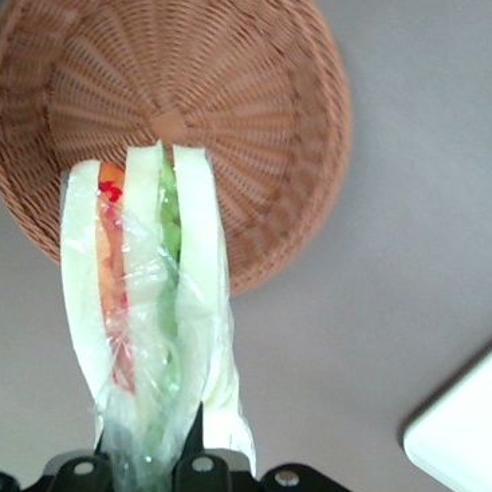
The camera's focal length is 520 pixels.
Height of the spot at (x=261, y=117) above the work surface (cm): 1.6
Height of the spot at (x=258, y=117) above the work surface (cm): 1.6
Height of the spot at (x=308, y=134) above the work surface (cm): 3.1
